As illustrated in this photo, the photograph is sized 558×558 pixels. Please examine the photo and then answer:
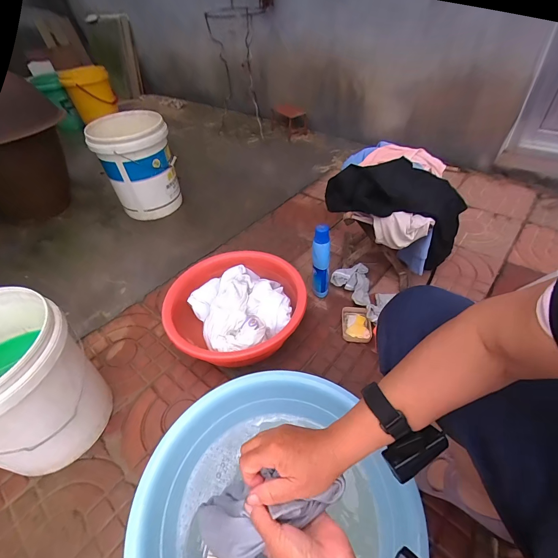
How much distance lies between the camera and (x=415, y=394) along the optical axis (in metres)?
0.340

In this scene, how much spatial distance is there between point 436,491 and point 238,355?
1.542ft

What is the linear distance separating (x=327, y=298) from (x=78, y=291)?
32.30 inches

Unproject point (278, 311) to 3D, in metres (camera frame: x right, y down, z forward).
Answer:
(-0.002, 0.088, 0.843)

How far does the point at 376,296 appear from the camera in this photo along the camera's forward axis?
979mm

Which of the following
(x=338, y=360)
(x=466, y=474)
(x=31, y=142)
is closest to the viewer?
(x=466, y=474)

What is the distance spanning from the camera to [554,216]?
3.973ft

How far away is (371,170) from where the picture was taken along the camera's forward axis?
90.2 centimetres

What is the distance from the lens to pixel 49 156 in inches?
49.02

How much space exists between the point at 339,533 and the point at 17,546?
67.3cm

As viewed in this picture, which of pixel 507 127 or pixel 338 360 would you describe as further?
pixel 507 127

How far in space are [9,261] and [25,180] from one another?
1.088ft

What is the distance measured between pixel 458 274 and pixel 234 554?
101.0cm

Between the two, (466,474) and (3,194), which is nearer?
(466,474)

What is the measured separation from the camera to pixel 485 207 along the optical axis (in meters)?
1.273

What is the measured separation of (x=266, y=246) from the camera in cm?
124.1

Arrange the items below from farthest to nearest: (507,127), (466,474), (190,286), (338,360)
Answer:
(507,127), (190,286), (338,360), (466,474)

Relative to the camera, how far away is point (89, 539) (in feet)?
1.966

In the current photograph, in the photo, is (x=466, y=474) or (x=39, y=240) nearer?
(x=466, y=474)

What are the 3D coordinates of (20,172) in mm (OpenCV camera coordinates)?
(-1003, -411, 1215)

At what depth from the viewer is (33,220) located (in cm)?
131.2

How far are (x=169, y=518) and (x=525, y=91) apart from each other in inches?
71.90

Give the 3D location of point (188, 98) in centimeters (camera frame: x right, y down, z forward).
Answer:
(-71.4, -142.6, 248.5)
